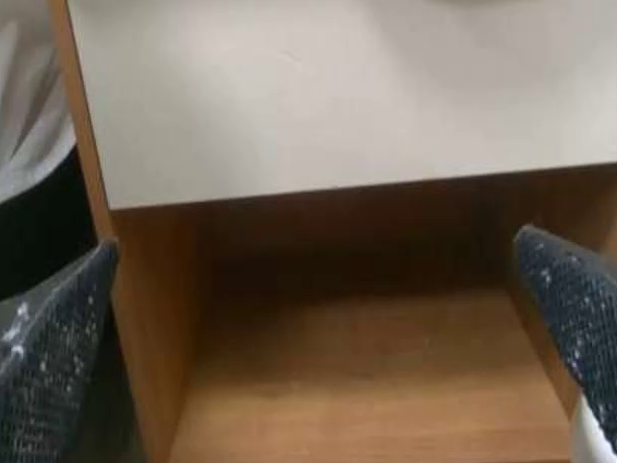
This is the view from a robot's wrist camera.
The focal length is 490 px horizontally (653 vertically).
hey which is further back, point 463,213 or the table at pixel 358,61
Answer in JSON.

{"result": "point 463,213"}

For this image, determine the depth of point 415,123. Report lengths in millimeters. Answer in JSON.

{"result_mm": 339}

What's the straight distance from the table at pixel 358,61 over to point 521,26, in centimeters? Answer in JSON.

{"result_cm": 10.3}

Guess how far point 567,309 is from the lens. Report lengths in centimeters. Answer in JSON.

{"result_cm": 10.8}

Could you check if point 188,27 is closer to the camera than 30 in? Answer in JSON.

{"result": true}

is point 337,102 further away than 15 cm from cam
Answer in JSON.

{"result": true}

